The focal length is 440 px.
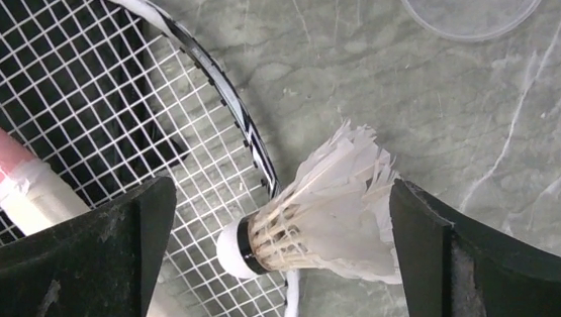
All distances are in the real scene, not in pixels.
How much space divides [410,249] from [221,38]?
0.130 metres

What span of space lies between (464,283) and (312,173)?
3.56 inches

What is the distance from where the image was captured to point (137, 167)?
21.7 centimetres

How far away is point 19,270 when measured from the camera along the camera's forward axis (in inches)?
2.92

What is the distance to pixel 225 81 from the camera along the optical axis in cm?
19.0

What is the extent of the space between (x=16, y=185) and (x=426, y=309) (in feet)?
0.540

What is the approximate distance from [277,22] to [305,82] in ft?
0.098

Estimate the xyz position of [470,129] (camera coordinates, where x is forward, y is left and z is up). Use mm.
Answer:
(202, -89, 14)

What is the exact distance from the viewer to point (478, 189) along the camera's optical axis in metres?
0.210

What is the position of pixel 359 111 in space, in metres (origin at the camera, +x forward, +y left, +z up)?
(0.204, -0.037, 0.022)

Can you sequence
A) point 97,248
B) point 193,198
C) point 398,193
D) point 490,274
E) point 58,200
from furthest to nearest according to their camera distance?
point 193,198 → point 58,200 → point 398,193 → point 97,248 → point 490,274

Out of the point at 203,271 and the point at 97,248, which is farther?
the point at 203,271

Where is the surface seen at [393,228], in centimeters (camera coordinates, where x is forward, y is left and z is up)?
(13.8, -3.6, -2.2)

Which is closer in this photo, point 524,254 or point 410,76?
point 524,254

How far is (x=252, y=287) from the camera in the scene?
9.05 inches

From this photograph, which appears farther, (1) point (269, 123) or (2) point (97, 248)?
(1) point (269, 123)

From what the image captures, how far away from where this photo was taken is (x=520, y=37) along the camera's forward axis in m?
0.188

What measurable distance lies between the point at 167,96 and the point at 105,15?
0.044 m

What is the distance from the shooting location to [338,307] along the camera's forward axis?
0.772ft

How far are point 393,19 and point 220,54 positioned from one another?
8.0 centimetres

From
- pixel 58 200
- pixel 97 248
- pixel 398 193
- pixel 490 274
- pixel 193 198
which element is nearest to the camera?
pixel 490 274

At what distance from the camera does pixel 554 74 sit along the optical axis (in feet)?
0.627

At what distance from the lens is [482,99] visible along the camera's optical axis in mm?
197
